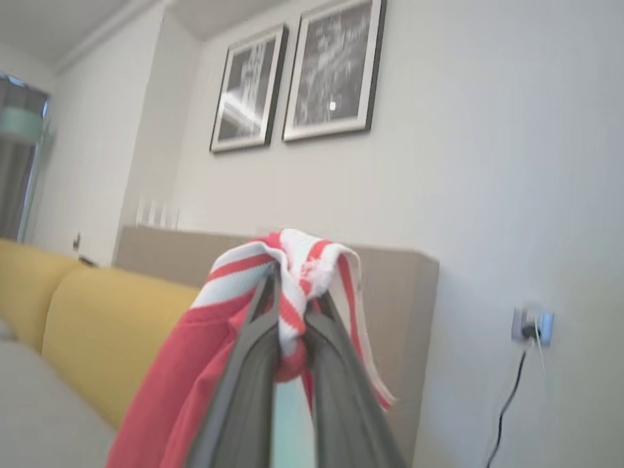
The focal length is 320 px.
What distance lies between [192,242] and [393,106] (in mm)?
924

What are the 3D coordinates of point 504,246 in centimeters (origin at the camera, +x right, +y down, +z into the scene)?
(53.8, 3.5, 92.2)

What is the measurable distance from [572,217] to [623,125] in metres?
0.259

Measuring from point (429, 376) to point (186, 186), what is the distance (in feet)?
5.026

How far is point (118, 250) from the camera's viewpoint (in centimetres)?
157.7

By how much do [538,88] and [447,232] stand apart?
47.7cm

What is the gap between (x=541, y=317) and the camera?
0.840 m

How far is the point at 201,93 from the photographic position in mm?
1892

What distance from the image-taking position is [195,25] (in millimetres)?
1882

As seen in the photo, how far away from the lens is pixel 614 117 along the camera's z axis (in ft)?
2.751

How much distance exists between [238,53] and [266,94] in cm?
39.4

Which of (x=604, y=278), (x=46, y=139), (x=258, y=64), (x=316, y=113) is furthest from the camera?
(x=46, y=139)

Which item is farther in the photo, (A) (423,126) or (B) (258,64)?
(B) (258,64)

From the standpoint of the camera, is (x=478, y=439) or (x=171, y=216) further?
(x=171, y=216)

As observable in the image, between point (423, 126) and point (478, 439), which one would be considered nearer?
point (478, 439)

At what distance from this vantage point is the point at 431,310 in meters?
0.940

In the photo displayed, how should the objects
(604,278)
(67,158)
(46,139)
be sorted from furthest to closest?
(46,139), (67,158), (604,278)

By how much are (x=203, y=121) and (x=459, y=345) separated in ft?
5.552

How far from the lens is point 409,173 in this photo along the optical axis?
110.8 centimetres

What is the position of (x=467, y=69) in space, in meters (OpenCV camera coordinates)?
(0.503, -0.534, 1.072)

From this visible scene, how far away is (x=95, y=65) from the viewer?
2242 mm

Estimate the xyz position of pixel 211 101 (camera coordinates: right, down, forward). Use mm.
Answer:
(-581, -769, 1825)

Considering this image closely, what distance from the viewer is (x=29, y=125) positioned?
230.6 cm
